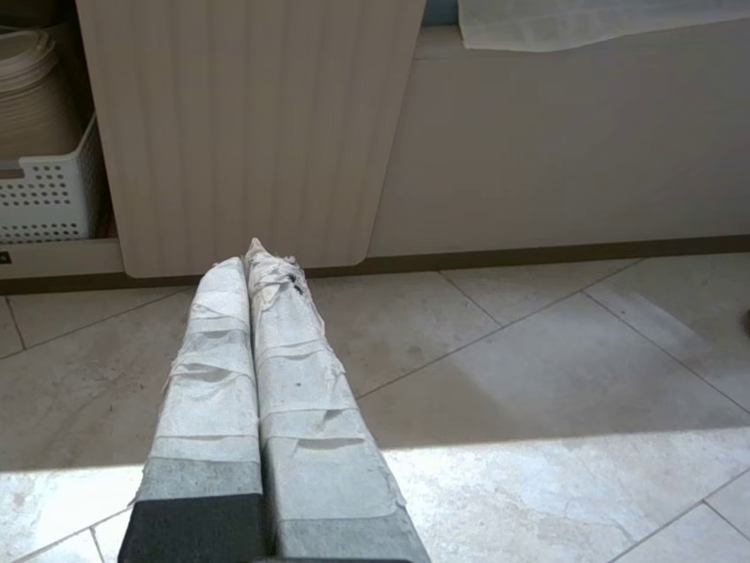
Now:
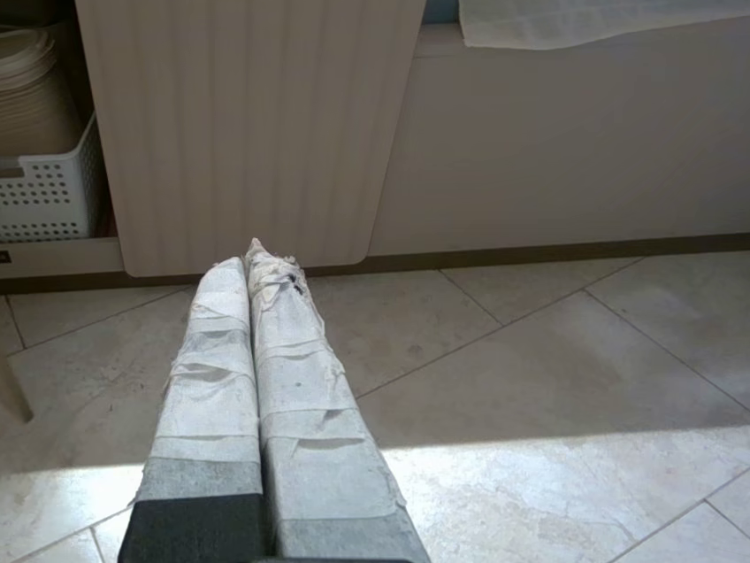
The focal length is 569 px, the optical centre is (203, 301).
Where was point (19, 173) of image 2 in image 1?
[20, 174]
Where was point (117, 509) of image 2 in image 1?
[117, 509]
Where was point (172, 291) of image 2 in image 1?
[172, 292]
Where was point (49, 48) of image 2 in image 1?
[50, 49]
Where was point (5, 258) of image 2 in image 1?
[6, 259]
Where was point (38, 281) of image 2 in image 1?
[38, 281]
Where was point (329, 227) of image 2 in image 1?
[329, 228]
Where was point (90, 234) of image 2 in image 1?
[90, 235]
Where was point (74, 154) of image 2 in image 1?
[75, 155]
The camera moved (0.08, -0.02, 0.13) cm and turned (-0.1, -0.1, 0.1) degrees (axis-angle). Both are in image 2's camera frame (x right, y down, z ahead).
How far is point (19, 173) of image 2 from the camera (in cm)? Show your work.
In image 1: (20, 174)
Lens distortion: small
Without the rotation = (20, 174) rotated by (0.1, 0.1, -0.1) degrees = (21, 173)
Parallax in x = 21 - 19 = 2 px, too small to triangulate
Depth by eye ≈ 85.6 cm
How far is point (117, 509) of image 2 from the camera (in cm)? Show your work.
In image 1: (117, 509)
Lens distortion: small
Without the rotation = (117, 509) rotated by (0.1, 0.1, -0.1) degrees = (118, 508)
Parallax in x = 118 - 117 = 1 px, too small to triangulate
Depth by eye ≈ 74.8 cm
